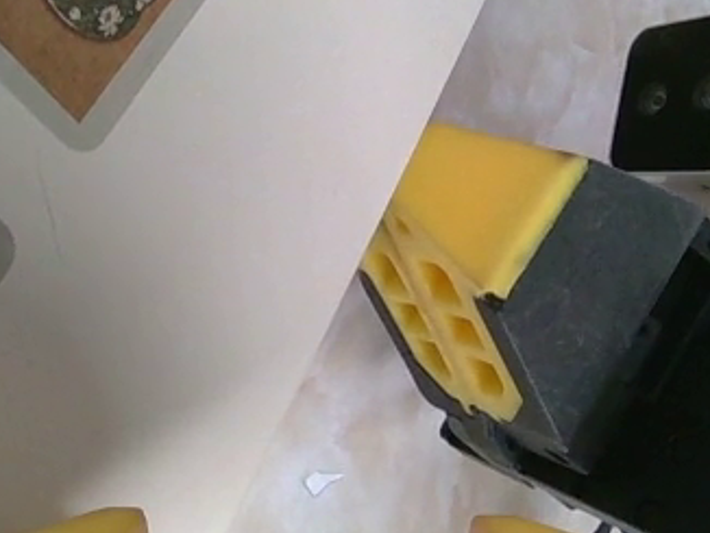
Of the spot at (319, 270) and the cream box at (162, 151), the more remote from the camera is the spot at (319, 270).
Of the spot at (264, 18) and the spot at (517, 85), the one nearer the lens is the spot at (264, 18).
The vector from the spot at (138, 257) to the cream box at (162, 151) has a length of 0.5 inches.
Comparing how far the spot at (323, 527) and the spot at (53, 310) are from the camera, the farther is the spot at (323, 527).
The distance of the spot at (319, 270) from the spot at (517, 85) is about 9.3 inches.
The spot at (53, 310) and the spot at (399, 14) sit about 3.0 inches from each other.
